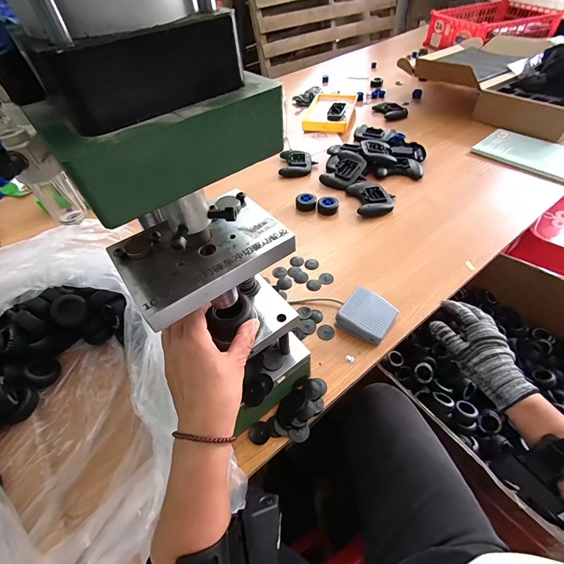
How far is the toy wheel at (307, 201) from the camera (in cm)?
77.6
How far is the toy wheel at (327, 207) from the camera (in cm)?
76.0
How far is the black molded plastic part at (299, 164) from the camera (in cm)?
91.1
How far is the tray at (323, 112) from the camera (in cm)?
111.1
